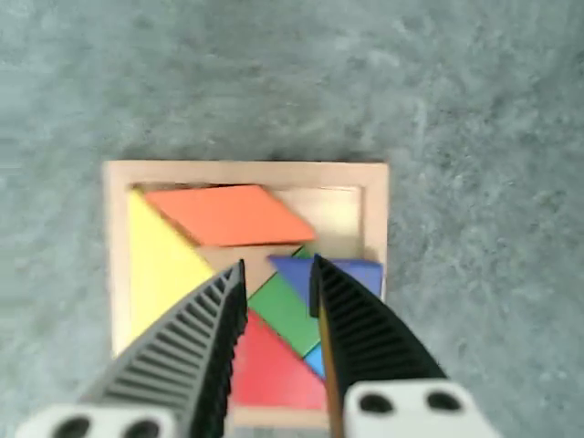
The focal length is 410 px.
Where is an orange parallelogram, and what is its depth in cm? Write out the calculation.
Position in the image: (227, 214)
Edges: (229, 186), (230, 245)
Size in pixels = √((230 − 229)² + (245 − 186)²) = 59 px
Physical size ≈ 2.6 cm
Distance = focal length × physical size / size in pixels = 410 × 2.6 / 59 = 18.1 cm
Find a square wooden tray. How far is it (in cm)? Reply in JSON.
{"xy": [246, 170], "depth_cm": 18.1}
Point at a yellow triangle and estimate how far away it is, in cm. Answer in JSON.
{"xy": [160, 260], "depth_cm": 18.3}
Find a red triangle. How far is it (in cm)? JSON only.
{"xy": [269, 370], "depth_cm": 18.1}
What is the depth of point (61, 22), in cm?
18.6
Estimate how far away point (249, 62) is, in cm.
18.3
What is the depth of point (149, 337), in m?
0.09
